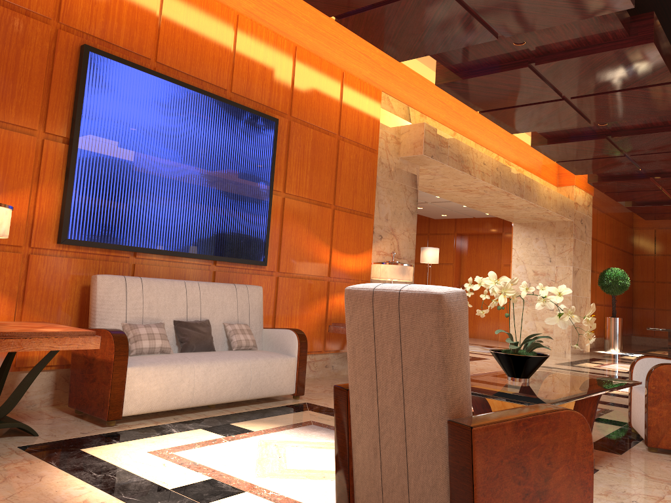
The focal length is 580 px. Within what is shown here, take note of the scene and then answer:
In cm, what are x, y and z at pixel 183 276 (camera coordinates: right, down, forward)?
(-128, 41, 488)

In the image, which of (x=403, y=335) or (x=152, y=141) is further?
(x=152, y=141)

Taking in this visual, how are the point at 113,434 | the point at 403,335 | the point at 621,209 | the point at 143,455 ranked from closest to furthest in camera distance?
the point at 403,335
the point at 143,455
the point at 113,434
the point at 621,209

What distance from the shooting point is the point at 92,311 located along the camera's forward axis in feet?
13.2

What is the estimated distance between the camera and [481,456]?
1.64m

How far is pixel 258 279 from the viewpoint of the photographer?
219 inches

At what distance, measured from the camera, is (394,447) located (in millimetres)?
1931

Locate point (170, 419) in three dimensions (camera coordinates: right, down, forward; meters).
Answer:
(-1.11, 1.29, 3.91)

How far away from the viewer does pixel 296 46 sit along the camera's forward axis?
19.8 ft

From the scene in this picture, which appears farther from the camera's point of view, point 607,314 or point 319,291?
point 607,314

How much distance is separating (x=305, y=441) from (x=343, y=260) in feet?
10.3

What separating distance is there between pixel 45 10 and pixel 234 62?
1720 millimetres

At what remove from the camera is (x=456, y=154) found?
8.08 meters

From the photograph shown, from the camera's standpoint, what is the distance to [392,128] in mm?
7481

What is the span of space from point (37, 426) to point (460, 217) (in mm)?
11760

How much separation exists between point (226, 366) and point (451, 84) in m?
3.95

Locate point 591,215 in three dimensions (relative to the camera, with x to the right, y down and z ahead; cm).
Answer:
(578, -30, 1311)

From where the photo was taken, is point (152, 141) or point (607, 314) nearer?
point (152, 141)

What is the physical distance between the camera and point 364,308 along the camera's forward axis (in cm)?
206

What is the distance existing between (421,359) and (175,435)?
7.41ft

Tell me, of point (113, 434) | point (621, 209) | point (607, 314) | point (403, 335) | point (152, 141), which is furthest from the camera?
point (621, 209)

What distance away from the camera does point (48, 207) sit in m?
4.02

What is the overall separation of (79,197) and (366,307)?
2896mm
